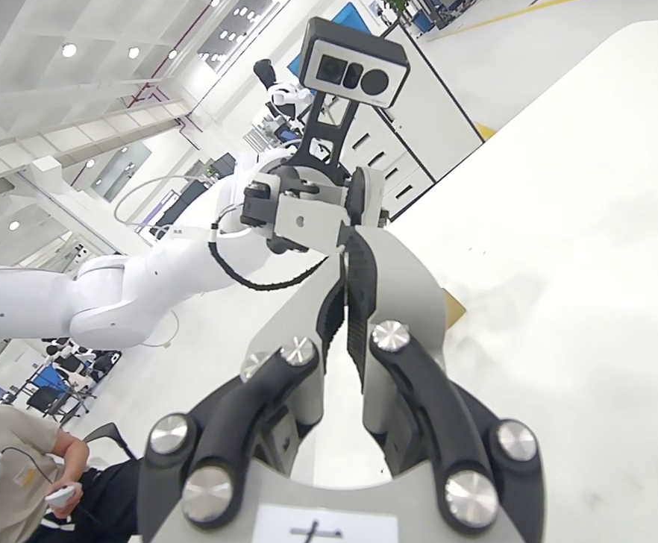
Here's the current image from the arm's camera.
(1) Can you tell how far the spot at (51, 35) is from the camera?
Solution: From where the picture was taken, the spot at (51, 35) is about 11.0 ft away.
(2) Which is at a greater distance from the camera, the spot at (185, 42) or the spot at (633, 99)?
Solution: Of the spot at (185, 42) and the spot at (633, 99), the camera is farther from the spot at (185, 42).
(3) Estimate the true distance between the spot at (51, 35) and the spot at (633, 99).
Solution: A string stretched from the spot at (51, 35) to the spot at (633, 99) would measure 16.4 ft.
